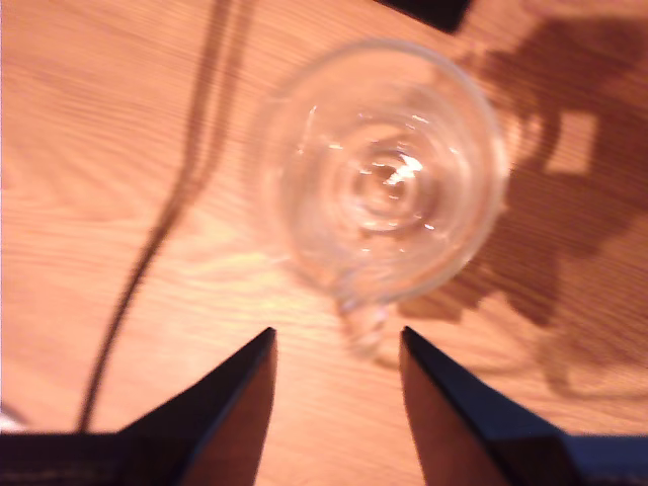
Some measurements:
farther from camera (the surface at column 18, row 436 vs the surface at column 277, row 141) ... The surface at column 277, row 141
farther from camera (the wooden desk at column 92, row 133 vs the surface at column 618, row 306) ... The wooden desk at column 92, row 133
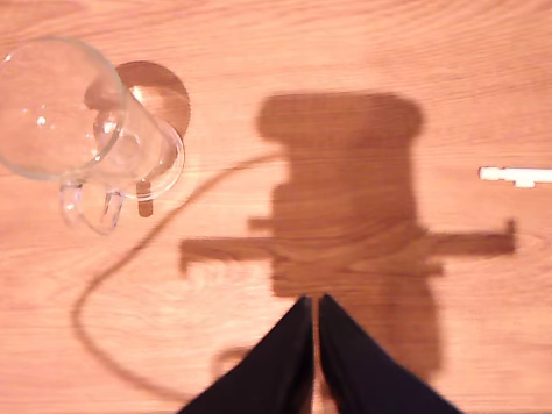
farther from camera (the surface at column 122, row 75 vs the surface at column 509, row 365) ... The surface at column 122, row 75
